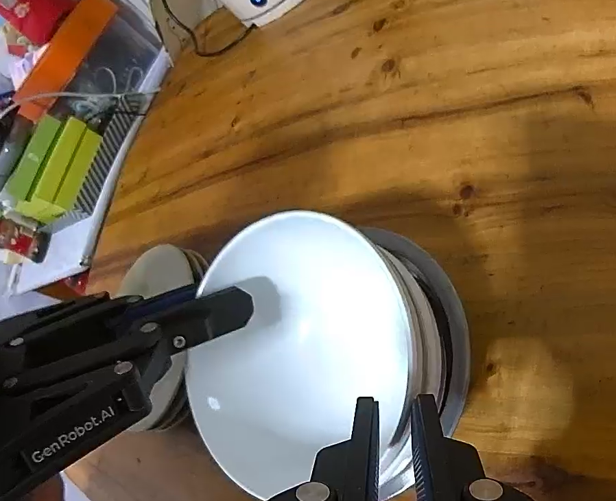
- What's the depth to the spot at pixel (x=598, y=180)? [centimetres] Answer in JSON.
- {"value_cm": 17.0}
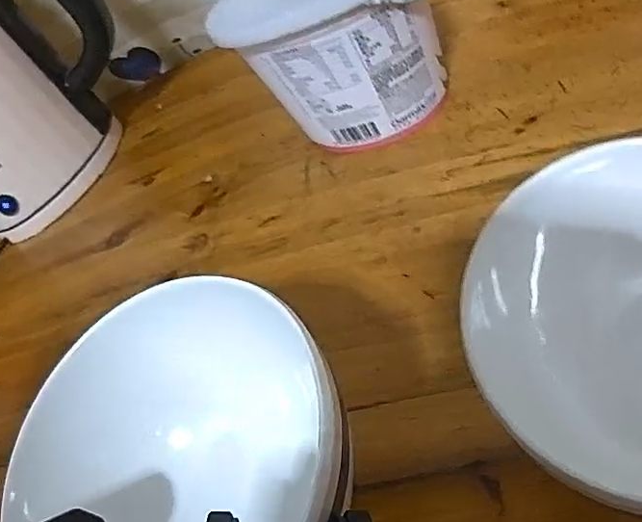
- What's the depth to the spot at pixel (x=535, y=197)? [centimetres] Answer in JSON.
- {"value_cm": 16.3}
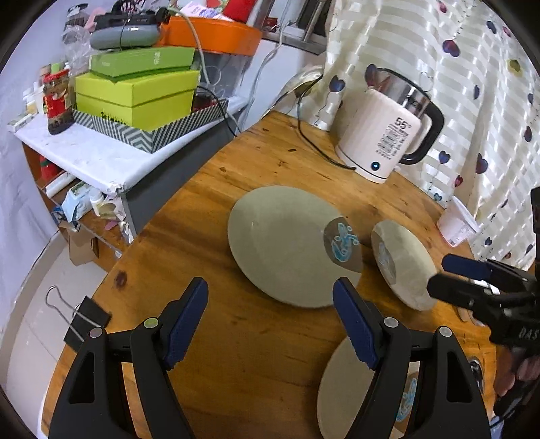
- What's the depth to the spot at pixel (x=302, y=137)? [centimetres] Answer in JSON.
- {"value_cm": 43.5}
